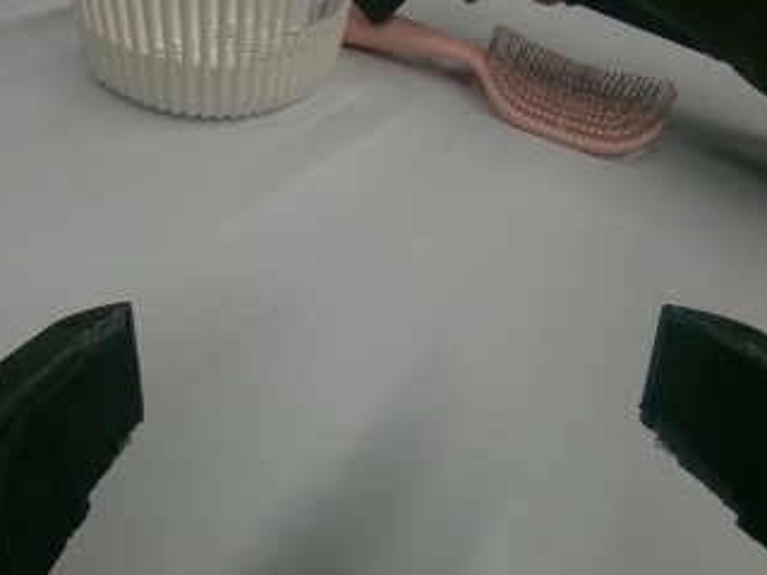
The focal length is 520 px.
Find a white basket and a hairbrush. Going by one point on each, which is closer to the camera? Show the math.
White basket: pixel (204, 58), depth ≈ 23.6 cm
Hairbrush: pixel (593, 109), depth ≈ 33.5 cm
Comparison: 23.6 < 33.5
Closer to the camera: white basket
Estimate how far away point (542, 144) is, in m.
0.317
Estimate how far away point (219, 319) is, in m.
0.190
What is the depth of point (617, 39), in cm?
46.5
